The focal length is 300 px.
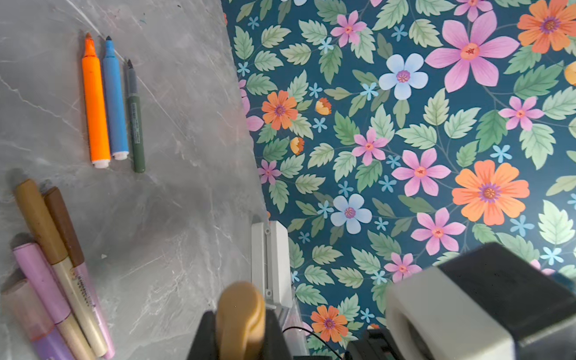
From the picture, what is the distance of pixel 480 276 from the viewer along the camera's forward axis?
0.373ft

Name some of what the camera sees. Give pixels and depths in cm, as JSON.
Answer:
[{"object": "tan cap", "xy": [238, 304], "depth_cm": 7.9}]

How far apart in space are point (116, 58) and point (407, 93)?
0.569 m

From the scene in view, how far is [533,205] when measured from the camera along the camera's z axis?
642mm

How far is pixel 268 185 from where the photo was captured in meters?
0.756

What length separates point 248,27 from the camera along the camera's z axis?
692mm

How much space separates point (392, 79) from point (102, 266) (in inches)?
24.51

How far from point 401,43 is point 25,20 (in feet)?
2.093

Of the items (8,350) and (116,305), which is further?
(116,305)

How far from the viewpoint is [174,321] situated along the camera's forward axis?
12.77 inches

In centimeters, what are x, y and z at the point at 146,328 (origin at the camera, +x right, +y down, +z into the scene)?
(-14.1, 13.7, 28.1)

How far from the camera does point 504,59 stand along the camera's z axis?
60.8 centimetres

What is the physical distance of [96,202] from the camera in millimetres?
244

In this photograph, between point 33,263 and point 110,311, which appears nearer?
point 33,263

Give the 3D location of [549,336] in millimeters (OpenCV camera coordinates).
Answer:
(73, 41, 100)

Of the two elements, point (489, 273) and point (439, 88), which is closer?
point (489, 273)

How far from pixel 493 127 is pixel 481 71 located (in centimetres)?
10.5

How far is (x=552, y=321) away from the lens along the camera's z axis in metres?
0.100
